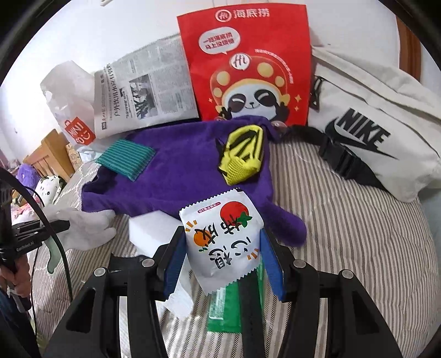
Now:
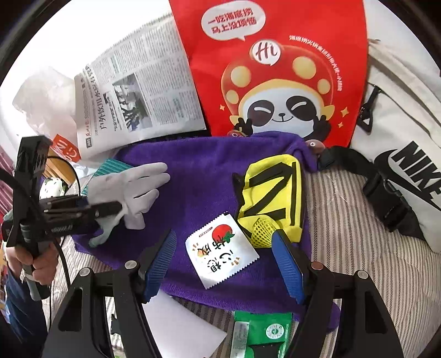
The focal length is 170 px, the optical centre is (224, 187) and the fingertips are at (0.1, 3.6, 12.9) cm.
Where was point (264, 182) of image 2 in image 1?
[238, 144]
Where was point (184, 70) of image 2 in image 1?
[185, 73]
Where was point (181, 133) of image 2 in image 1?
[179, 121]
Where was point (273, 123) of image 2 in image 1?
[246, 109]
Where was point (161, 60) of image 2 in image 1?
[169, 65]
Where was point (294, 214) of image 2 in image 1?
[255, 153]
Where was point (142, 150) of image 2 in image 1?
[148, 134]
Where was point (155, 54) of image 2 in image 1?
[165, 61]
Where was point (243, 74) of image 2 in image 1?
[225, 76]
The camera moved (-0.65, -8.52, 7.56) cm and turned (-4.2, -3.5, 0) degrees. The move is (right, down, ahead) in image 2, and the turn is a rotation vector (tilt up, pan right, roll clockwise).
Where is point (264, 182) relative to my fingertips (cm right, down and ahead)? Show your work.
In image 1: (238, 144)
Lens distortion: small
Without the rotation = (238, 144) rotated by (4.2, 3.5, 0) degrees = (249, 130)
Disparity in y = 130 - 182 = -52 px
Pixels from centre = 130 - 187 = -57 px
Depth = (focal length * move down - pixels from centre * move ahead) / disparity = (170 * (-8.52) - (-57) * 7.56) / (-52) = (-1448.4 - (-430.92)) / (-52) = -1017.48 / (-52) = 19.6 cm
Right of the camera ≈ 4.8 cm
Down from the camera ≈ -0.6 cm
Offset = (right, down, depth) - fingertips = (4.8, -0.6, 19.6) - (0.1, 3.6, 12.9) = (4.7, -4.2, 6.7) cm
Between the fingers? no
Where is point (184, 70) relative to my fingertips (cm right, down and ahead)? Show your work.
In image 1: (185, 73)
Lens distortion: too large to triangulate
Depth by eye ≈ 18.5 cm
Right of the camera ≈ -5.3 cm
Down from the camera ≈ -15.9 cm
Offset = (right, down, depth) - fingertips = (-5.3, -15.9, 18.5) - (0.1, 3.6, 12.9) = (-5.4, -19.5, 5.6) cm
Between the fingers? no
